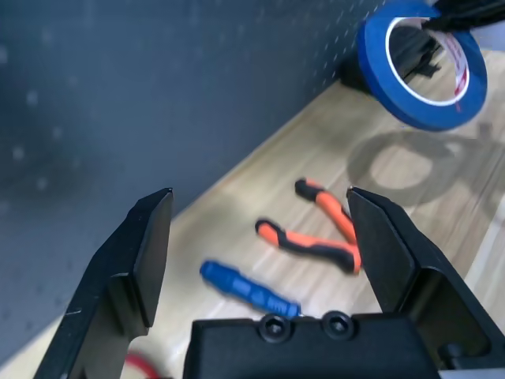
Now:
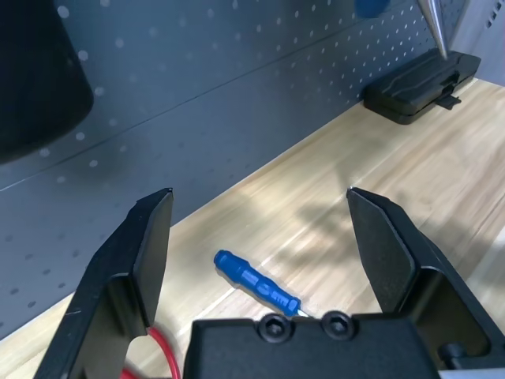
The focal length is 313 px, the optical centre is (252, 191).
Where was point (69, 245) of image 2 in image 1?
[32, 279]
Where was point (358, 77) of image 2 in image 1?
[333, 54]
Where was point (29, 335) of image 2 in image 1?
out of view
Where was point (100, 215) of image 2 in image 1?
[64, 240]
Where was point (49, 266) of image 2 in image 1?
[11, 306]
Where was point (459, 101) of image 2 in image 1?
[438, 68]
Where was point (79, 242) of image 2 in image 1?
[44, 274]
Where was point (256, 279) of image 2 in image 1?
[249, 287]
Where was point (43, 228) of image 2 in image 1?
out of view
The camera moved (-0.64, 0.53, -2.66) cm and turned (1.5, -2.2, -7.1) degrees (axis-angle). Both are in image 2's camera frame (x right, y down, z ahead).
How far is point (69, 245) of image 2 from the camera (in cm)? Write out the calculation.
In image 1: (32, 279)
Lens distortion: small
Corrected for the turn = (32, 279) rotated by (-1.5, 2.2, 7.1) degrees = (39, 259)
Parallax in x = 39 - 69 = -30 px
Pixels from centre = 39 - 252 = -213 px
Depth = (focal length * move right - pixels from centre * move ahead) / parallax = (313 * (-0.64) - (-213) * (-2.66)) / (-30) = (-200.32 - 566.58) / (-30) = -766.9 / (-30) = 25.6 cm
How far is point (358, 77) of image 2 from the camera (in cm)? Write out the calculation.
In image 1: (333, 54)
Lens distortion: small
Corrected for the turn = (333, 54) rotated by (-1.5, 2.2, 7.1) degrees = (361, 74)
Parallax in x = 361 - 358 = 3 px, too small to triangulate
Depth: about 43.8 cm
